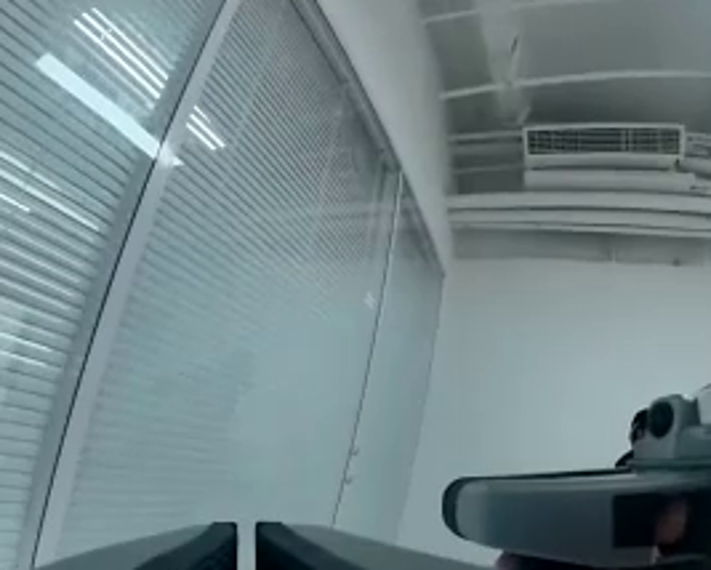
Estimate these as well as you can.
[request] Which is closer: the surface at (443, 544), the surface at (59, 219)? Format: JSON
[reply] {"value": "surface at (59, 219)"}
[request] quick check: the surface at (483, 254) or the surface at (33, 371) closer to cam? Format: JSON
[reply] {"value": "surface at (33, 371)"}
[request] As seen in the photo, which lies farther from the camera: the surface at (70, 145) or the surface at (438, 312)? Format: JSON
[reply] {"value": "surface at (438, 312)"}
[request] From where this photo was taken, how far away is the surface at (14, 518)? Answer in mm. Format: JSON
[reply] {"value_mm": 350}
